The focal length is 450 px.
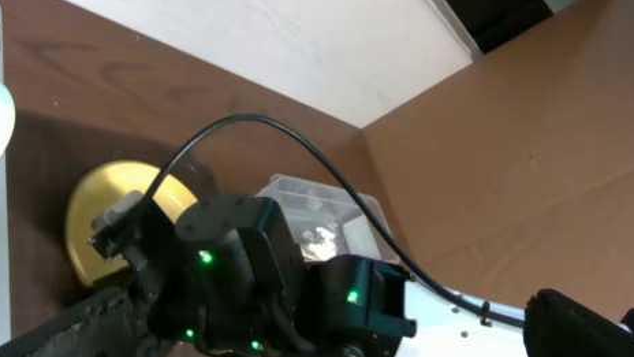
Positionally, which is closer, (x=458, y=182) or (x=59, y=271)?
(x=59, y=271)

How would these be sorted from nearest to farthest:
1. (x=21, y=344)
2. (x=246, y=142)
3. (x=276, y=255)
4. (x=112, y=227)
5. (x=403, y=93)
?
(x=21, y=344) < (x=276, y=255) < (x=112, y=227) < (x=246, y=142) < (x=403, y=93)

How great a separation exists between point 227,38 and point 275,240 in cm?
54.8

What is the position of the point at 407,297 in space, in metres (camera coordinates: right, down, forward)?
(0.065, 0.084, 0.320)

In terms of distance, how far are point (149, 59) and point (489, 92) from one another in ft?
2.65

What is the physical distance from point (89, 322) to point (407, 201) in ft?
3.67

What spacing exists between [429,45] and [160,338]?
0.85 meters

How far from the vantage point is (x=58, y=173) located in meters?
0.46

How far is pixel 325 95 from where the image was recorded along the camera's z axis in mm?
1036

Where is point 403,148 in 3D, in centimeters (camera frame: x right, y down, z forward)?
(23.4, -8.2, 119.3)

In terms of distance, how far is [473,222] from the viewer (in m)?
1.07

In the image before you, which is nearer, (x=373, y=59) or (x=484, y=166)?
(x=373, y=59)

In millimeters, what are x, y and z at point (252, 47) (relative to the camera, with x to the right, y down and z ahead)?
(-117, -237, 792)

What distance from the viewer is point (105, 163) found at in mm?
516

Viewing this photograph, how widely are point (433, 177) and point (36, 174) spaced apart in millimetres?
902

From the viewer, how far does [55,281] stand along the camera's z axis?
41.4 cm

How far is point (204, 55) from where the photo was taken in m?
0.77

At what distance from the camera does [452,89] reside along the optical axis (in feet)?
3.76

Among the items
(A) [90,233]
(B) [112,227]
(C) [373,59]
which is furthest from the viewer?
(C) [373,59]

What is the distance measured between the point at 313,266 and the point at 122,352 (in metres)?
0.27

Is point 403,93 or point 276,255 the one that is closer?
point 276,255

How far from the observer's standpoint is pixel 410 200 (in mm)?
1161

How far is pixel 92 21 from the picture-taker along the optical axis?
0.60 metres
